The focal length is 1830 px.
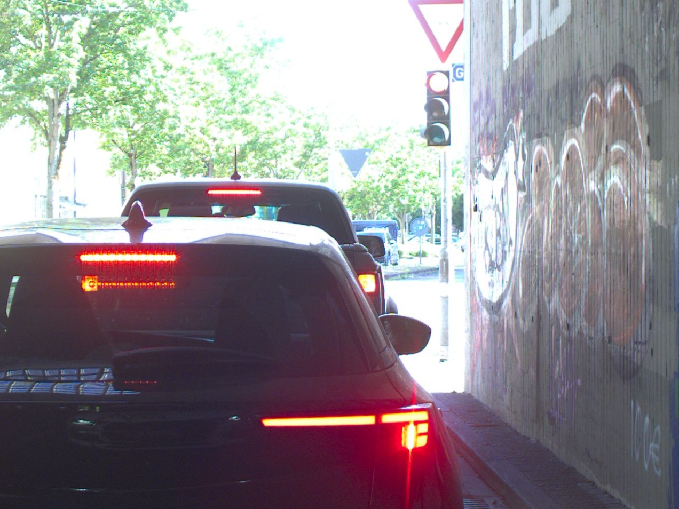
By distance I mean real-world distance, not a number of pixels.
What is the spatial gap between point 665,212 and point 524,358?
15.5 feet

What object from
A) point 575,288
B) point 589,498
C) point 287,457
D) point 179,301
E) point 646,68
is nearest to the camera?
point 287,457

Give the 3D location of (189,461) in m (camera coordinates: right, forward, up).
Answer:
(-0.36, 4.36, -0.49)

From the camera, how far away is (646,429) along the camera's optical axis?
9.11 meters

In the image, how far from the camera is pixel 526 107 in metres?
13.2

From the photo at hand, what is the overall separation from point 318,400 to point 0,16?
53913mm

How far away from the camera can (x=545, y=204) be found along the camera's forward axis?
12319 mm

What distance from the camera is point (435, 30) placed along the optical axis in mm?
19436

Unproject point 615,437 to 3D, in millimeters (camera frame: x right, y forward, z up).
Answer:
(1485, 9874, -976)

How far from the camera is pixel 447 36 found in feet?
64.4

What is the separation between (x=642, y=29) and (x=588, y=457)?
282 centimetres

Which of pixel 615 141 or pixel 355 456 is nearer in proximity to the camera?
pixel 355 456

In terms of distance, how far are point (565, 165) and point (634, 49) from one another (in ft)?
7.10

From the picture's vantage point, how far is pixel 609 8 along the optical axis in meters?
9.96

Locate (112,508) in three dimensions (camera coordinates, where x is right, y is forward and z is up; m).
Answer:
(-0.53, 4.25, -0.59)

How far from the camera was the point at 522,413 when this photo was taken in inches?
524

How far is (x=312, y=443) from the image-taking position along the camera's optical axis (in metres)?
4.38

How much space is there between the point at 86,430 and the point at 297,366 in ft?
2.06

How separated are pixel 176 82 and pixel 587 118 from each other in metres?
48.0

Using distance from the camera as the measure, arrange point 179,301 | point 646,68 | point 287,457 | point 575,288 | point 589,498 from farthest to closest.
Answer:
point 575,288, point 589,498, point 646,68, point 179,301, point 287,457

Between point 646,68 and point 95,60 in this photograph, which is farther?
point 95,60

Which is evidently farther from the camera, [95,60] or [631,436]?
[95,60]

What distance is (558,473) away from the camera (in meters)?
10.8
